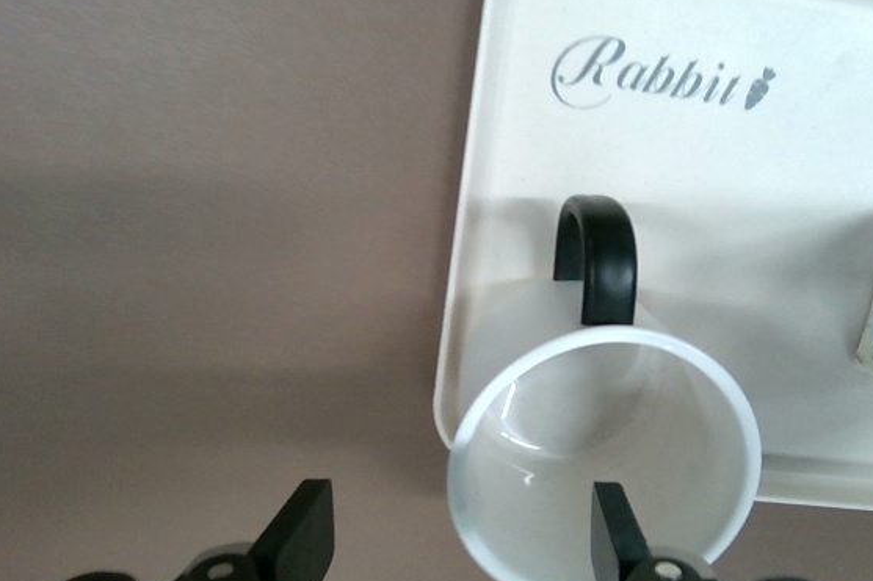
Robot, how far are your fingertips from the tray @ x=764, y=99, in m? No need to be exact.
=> 0.20
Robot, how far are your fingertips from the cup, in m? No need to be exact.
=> 0.11
